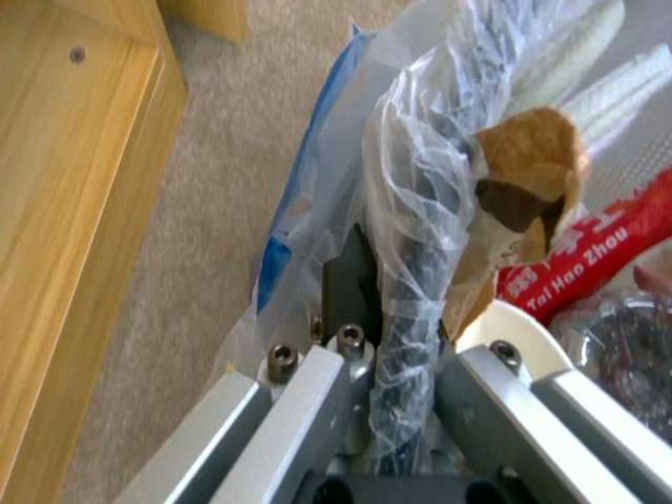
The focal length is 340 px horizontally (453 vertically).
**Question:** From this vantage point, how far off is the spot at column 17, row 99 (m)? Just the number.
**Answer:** 0.328

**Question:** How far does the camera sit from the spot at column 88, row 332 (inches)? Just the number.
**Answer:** 13.4

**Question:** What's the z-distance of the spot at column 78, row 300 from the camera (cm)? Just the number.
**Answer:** 31.2

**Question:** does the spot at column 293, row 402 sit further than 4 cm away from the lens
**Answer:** yep

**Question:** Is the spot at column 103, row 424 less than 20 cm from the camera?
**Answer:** nope

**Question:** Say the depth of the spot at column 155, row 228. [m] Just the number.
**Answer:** 0.416

